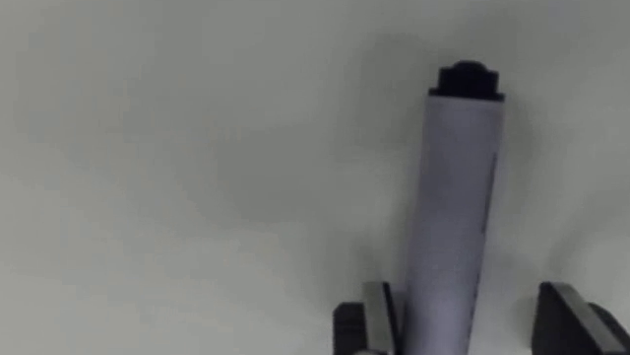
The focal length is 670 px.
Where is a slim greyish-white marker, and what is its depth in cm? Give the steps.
Location: (464, 101)
Opposite edges: (413, 230), (484, 238)
Apparent span = sqrt((484 - 413)^2 + (238 - 230)^2) = 71 px
Real span ≈ 1.6 cm
Depth = focal length * real span / apparent span = 670 * 1.6 / 71 = 15.1 cm
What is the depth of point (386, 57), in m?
0.16
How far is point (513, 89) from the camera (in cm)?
15.7
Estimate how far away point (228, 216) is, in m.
0.17
